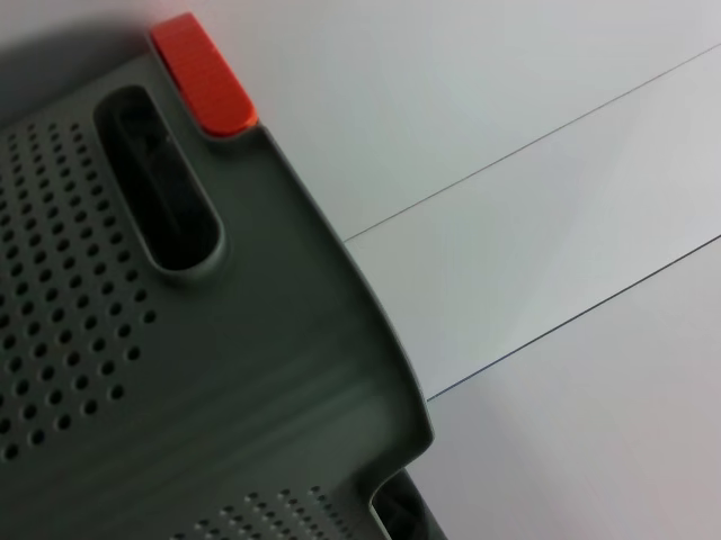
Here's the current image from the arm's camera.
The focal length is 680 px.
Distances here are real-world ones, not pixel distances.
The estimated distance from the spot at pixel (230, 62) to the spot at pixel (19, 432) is twenty-five centimetres.
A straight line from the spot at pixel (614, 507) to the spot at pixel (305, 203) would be seventy centimetres long.
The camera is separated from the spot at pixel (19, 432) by twenty-four centimetres.
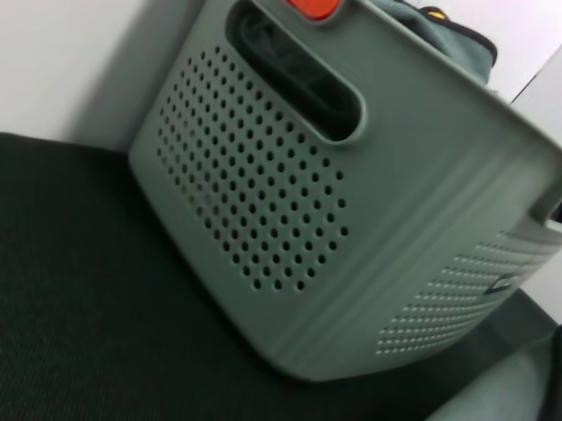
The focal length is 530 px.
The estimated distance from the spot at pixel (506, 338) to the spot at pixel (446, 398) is twenty-three centimetres.
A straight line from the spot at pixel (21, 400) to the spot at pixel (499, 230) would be twenty-four centimetres long.
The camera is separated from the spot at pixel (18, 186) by thirty-one centimetres.
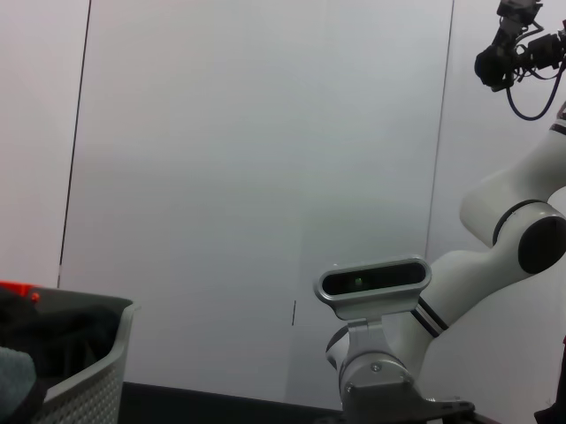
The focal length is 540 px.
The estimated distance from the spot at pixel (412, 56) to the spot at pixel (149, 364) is sixty-seven centimetres.
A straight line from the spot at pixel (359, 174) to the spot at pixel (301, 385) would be thirty-six centimetres long.
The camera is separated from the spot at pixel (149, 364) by eighty-six centimetres.
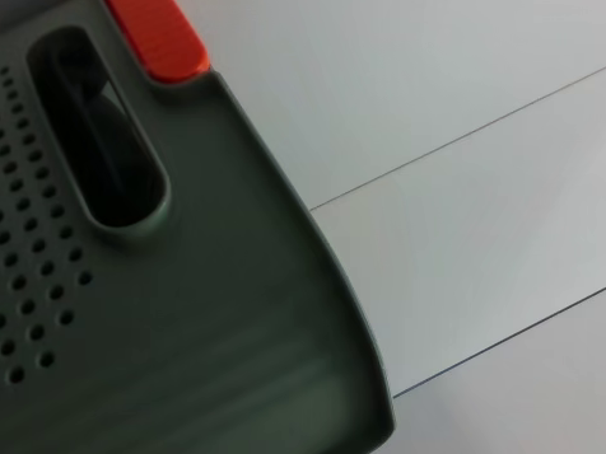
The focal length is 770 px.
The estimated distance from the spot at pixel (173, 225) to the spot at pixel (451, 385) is sixty-eight centimetres.
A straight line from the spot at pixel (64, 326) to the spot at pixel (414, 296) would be fifty-three centimetres long.
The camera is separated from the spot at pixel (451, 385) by eighty-eight centimetres.
